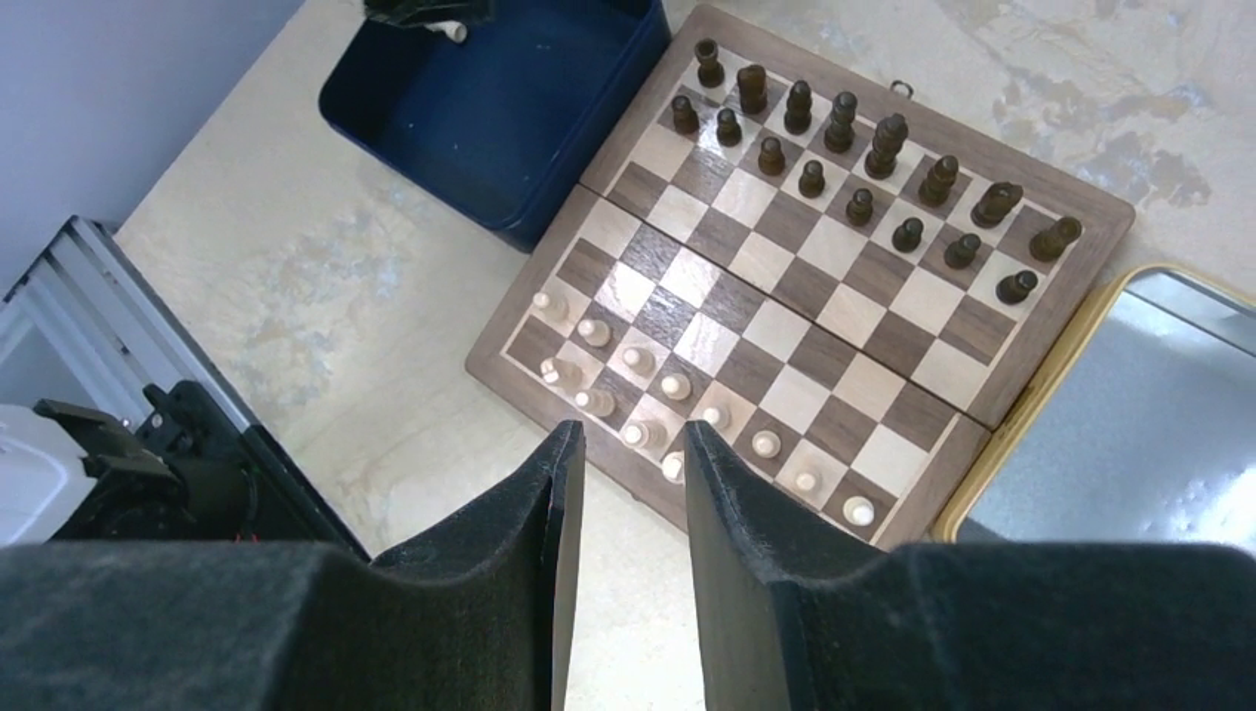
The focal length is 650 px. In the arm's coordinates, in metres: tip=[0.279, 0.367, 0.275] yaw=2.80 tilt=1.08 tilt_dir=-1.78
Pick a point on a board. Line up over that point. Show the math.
Board: pixel (883, 443)
Spot straight below the gripper: (738, 458)
Offset right in the image ≈ 0.083 m
Offset up in the image ≈ 0.007 m
Image right, in the arm's axes = (cos(yaw), sin(yaw)) = (cos(2.80), sin(2.80)) = (-0.942, 0.335)
Image up, in the arm's axes = (-sin(yaw), cos(yaw)) = (-0.335, -0.942)
Move = offset right * image right + offset up * image up = 0.083 * (-0.942, 0.335) + 0.007 * (-0.335, -0.942) = (-0.081, 0.021) m
Goal = tip + move = (0.279, 0.367) + (-0.081, 0.021) = (0.198, 0.388) m
Distance to move = sqrt((-0.081)^2 + 0.021^2) = 0.084 m
Lined up to begin with (within 0.02 m)? 0.084 >= 0.02, so no
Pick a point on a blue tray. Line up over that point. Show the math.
Blue tray: pixel (486, 114)
Spot straight below the gripper: (738, 458)
Offset right in the image ≈ -0.173 m
Offset up in the image ≈ 0.247 m
Image right, in the arm's axes = (cos(yaw), sin(yaw)) = (cos(2.80), sin(2.80)) = (-0.942, 0.335)
Image up, in the arm's axes = (-sin(yaw), cos(yaw)) = (-0.335, -0.942)
Move = offset right * image right + offset up * image up = -0.173 * (-0.942, 0.335) + 0.247 * (-0.335, -0.942) = (0.080, -0.291) m
Goal = tip + move = (0.279, 0.367) + (0.080, -0.291) = (0.359, 0.076) m
Distance to move = sqrt(0.080^2 + (-0.291)^2) = 0.302 m
Lined up to begin with (within 0.02 m)? 0.302 >= 0.02, so no
